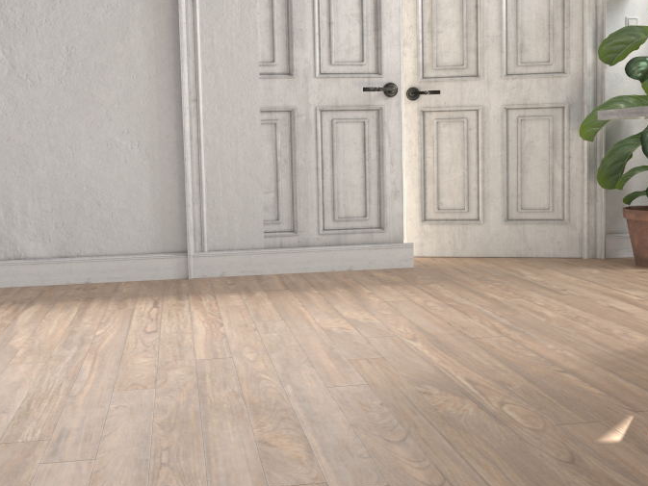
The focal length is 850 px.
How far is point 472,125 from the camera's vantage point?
5.05m

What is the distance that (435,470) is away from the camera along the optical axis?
5.93 feet

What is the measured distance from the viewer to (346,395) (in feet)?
7.75

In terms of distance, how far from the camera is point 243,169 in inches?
180

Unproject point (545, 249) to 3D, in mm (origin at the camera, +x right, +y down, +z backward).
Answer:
(1303, 39, -5017)

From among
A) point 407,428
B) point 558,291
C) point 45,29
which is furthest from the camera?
point 45,29

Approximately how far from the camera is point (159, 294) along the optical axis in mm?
4086

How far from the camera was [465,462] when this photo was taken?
6.06 feet

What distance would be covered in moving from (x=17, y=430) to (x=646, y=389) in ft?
5.43

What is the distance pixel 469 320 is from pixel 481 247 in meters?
1.86

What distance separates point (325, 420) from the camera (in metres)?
2.15

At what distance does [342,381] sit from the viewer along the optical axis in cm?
250

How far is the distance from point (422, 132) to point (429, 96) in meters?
0.22

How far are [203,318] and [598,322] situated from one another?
5.06 feet

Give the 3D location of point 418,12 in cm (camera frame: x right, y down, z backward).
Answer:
(56, -136, -502)

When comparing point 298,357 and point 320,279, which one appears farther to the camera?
point 320,279

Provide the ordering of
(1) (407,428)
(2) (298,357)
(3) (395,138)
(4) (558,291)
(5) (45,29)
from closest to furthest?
1. (1) (407,428)
2. (2) (298,357)
3. (4) (558,291)
4. (5) (45,29)
5. (3) (395,138)

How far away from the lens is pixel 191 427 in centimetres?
212

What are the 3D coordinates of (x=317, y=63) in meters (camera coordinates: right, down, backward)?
(-0.04, -0.97, -4.59)

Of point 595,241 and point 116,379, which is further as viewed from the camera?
point 595,241

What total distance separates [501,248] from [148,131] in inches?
84.9

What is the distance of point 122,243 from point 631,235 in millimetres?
2724

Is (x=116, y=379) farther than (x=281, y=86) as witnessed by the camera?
No
